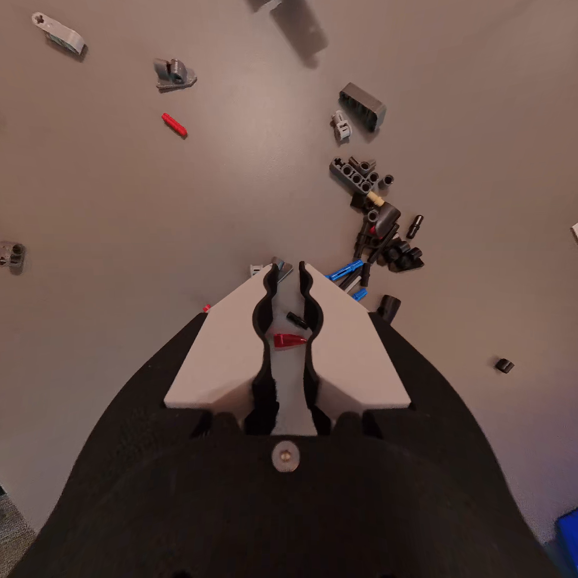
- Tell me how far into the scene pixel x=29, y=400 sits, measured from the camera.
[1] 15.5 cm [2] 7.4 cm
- [1]
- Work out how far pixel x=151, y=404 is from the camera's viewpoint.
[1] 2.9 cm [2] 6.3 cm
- [2]
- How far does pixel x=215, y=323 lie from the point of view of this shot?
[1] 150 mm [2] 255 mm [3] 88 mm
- [3]
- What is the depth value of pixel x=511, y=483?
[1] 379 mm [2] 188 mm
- [2]
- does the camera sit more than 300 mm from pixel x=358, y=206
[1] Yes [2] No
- [2]
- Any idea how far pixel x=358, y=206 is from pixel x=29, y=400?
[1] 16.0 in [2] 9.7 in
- [2]
